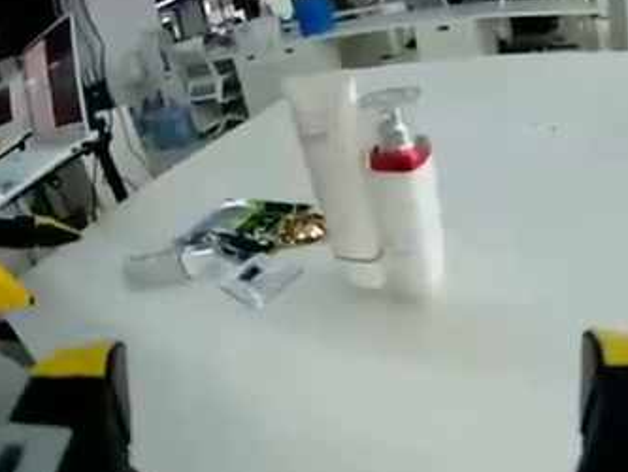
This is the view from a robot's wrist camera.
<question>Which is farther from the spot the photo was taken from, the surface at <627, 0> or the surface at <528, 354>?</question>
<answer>the surface at <627, 0></answer>
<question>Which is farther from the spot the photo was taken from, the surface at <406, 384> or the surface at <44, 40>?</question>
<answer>the surface at <44, 40></answer>
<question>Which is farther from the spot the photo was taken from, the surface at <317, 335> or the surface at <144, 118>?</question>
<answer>the surface at <144, 118></answer>
